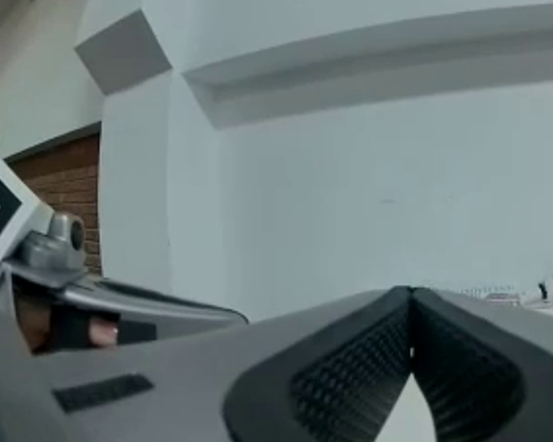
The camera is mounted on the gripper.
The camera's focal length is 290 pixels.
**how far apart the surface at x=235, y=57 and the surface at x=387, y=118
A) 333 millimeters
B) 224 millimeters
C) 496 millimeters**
C

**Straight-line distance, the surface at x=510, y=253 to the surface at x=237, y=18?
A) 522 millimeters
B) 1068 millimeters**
B

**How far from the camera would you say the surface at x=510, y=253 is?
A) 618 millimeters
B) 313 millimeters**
A

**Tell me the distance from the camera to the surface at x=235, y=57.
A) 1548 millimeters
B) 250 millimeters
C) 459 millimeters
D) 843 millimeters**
D

